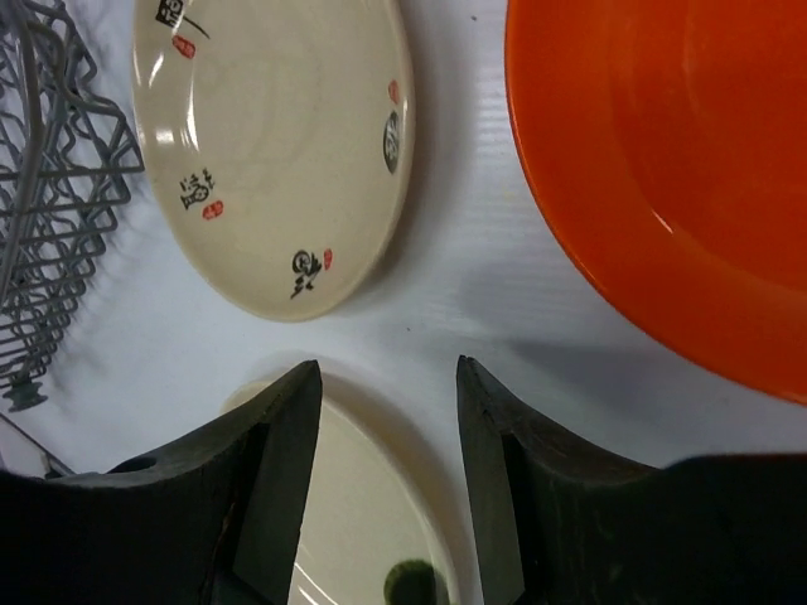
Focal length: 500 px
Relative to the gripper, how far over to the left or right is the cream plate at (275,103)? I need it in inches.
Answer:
My estimate is 2 inches left.
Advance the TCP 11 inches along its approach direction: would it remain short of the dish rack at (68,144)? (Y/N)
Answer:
N
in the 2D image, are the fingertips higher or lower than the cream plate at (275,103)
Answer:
In the 2D image, the fingertips appear lower than the cream plate at (275,103).
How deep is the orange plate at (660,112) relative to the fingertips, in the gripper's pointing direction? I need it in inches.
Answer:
About 1 inch, forward only.
